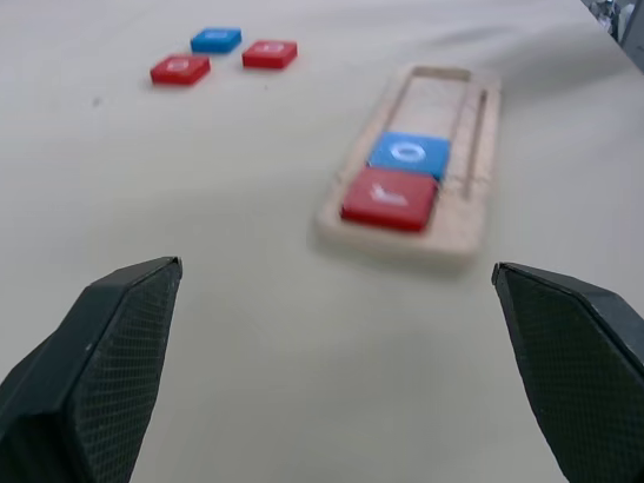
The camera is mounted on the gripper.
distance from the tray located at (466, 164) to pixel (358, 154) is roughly 4 cm
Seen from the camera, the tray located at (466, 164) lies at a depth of 18 cm.
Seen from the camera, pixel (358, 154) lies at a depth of 19 cm.
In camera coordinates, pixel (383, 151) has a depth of 19 cm.
